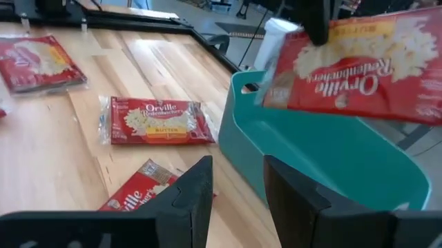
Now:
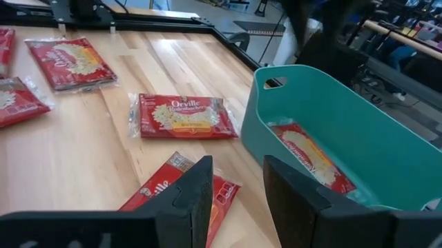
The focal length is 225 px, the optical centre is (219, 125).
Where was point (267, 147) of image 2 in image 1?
[244, 154]
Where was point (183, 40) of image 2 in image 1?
[161, 40]
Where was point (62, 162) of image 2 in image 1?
[18, 173]
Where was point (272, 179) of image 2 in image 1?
on the gripper
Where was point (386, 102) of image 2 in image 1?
hidden
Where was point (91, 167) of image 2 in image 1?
[53, 177]
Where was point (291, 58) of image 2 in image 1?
[271, 61]
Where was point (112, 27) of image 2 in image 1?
[84, 25]
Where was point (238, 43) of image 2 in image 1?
[218, 45]
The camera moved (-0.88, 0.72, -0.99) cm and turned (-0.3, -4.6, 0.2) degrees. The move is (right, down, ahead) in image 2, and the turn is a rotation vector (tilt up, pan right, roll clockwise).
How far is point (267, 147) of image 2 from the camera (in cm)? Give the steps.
Match in image 1: (244, 154)
Lens distortion: small
Without the rotation = (244, 154) rotated by (0.3, 4.6, -0.2) degrees = (263, 153)
Shift in y = 153 - 147 = 6 px, too small to triangulate
Depth by eye: about 33.2 cm
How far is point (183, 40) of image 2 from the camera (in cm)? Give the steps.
Match in image 1: (161, 40)
Lens distortion: small
Without the rotation = (161, 40) rotated by (0.3, 4.6, -0.2) degrees = (180, 40)
Shift in x = 180 - 183 = -3 px, too small to triangulate
Depth by eye: about 65.1 cm
